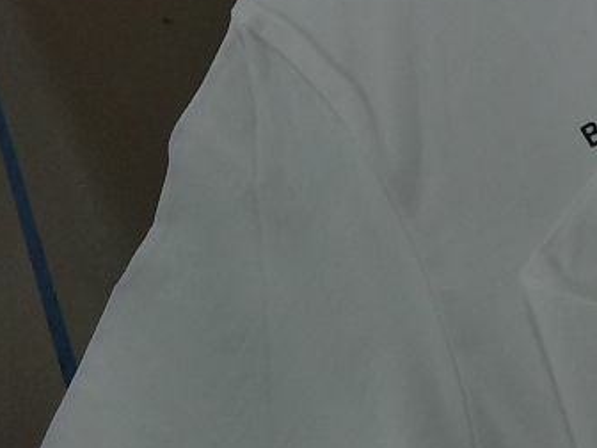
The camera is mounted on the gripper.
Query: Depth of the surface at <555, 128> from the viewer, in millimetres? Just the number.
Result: 288
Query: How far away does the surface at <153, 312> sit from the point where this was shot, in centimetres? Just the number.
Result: 38.3
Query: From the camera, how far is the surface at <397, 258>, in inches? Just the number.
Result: 12.5
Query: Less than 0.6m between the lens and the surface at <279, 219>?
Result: yes
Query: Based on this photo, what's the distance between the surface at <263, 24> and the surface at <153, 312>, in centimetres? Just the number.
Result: 13.9
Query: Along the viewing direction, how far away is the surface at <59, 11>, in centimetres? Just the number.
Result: 45.3
